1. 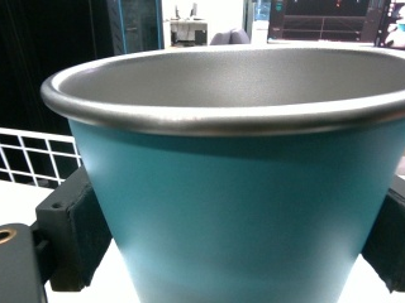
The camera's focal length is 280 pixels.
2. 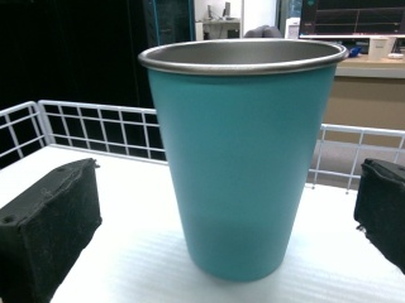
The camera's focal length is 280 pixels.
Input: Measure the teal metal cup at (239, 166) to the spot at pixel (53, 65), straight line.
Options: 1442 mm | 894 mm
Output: 1442 mm
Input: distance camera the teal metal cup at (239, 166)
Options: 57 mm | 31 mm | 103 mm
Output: 103 mm
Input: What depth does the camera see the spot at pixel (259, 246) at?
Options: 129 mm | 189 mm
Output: 129 mm
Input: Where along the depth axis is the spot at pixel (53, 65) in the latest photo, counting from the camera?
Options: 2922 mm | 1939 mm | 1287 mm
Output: 1287 mm
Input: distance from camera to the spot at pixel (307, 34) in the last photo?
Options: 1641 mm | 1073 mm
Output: 1641 mm
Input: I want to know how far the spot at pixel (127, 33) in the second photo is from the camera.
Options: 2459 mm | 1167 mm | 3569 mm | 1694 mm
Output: 1167 mm
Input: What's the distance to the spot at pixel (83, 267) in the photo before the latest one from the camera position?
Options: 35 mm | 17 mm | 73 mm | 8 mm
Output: 73 mm
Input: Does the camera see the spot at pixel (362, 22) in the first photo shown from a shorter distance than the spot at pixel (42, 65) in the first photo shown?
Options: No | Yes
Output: No
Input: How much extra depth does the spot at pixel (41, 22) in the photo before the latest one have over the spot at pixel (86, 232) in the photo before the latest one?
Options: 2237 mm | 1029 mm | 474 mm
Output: 1029 mm
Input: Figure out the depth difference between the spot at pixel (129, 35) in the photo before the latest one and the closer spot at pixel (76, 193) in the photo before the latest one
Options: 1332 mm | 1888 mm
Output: 1332 mm
